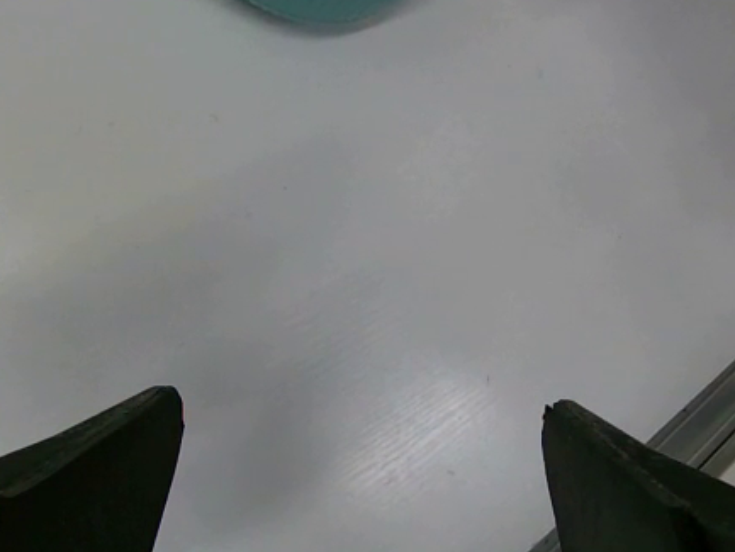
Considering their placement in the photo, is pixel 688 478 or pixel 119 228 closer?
pixel 688 478

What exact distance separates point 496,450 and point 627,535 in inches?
12.12

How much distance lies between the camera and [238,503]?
1.036 ft

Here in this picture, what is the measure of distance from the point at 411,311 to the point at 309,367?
0.07 m

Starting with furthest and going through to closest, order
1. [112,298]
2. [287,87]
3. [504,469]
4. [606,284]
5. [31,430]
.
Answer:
[606,284]
[504,469]
[287,87]
[112,298]
[31,430]

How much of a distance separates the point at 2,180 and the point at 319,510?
0.21m

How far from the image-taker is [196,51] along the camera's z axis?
1.074 feet

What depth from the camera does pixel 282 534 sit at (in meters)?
0.33

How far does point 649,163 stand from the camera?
473 millimetres

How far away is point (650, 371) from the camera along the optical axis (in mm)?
459

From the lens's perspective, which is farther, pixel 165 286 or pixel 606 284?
pixel 606 284

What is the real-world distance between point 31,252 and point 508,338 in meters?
0.26

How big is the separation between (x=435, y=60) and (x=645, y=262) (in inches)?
8.11

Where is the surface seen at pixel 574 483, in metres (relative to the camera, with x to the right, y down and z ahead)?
(0.039, 0.039, 0.121)

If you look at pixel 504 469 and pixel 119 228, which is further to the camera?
pixel 504 469

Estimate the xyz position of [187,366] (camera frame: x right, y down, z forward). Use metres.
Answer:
(-0.084, 0.042, 0.311)

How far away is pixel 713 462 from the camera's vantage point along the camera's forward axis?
487 mm

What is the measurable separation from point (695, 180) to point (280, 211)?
32.9 centimetres

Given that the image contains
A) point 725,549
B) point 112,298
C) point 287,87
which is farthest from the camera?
point 287,87

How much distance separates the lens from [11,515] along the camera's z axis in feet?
0.28

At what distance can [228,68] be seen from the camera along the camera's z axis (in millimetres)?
334

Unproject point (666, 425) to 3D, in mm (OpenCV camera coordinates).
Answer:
(214, 107, 463)

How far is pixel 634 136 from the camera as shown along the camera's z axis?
46.7 cm
